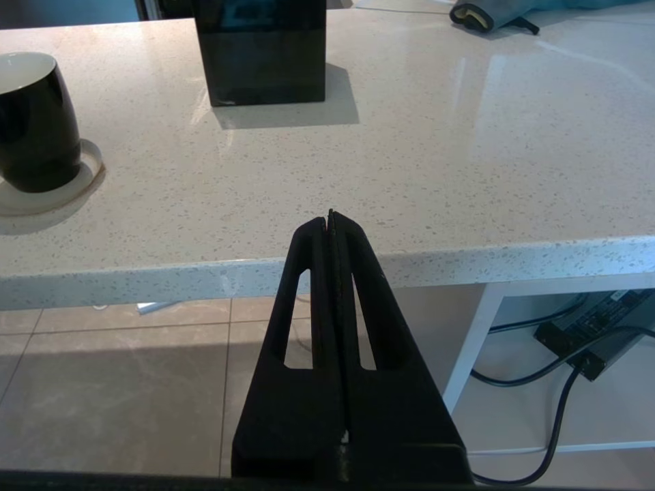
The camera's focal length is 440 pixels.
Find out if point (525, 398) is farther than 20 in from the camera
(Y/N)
Y
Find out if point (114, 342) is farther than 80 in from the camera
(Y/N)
N
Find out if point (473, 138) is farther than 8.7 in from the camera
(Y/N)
Y
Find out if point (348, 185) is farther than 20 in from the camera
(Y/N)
N
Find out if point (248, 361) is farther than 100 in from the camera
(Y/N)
N
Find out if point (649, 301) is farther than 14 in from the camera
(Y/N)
Y
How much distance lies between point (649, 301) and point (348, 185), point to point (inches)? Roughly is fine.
21 in
